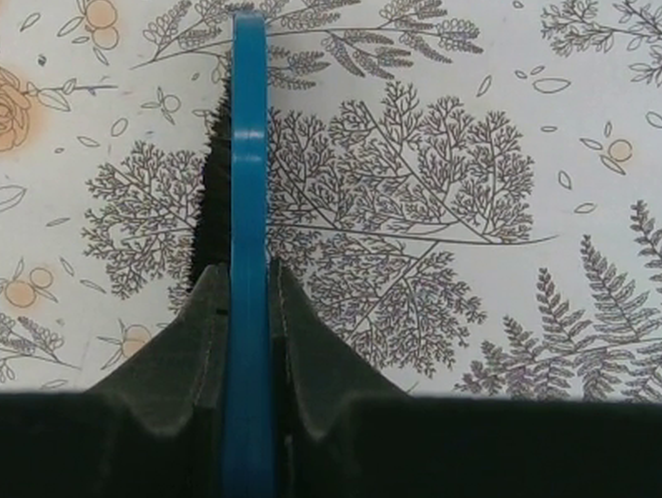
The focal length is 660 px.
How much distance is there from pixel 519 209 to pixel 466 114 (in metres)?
0.038

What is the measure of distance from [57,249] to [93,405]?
0.212 metres

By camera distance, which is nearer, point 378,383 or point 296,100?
point 378,383

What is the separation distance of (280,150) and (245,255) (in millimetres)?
96

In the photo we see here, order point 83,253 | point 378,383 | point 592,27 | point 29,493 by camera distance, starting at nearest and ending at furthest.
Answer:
point 29,493
point 378,383
point 592,27
point 83,253

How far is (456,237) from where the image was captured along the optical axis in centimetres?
23.0

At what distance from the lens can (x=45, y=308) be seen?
0.773 ft

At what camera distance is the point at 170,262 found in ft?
0.757

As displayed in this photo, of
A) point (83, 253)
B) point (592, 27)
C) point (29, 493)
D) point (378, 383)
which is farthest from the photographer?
point (83, 253)

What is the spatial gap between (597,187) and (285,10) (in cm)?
11.8

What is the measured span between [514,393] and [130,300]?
145 mm

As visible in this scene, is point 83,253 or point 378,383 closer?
point 378,383

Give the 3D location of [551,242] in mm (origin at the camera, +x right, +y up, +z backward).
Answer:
(74, 3, -232)

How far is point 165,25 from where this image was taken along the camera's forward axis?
0.203 metres

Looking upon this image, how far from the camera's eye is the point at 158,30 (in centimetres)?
20.4

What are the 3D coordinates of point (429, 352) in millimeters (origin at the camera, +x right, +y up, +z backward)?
(35, -37, -245)

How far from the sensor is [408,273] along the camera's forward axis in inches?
9.24

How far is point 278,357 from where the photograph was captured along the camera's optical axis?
0.097m

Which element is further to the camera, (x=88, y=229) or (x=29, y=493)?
(x=88, y=229)

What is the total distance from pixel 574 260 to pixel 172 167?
0.142 m

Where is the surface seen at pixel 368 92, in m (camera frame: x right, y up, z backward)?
(0.012, 0.051, -0.213)

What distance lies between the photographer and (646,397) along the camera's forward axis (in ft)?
0.830

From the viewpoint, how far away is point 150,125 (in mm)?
214
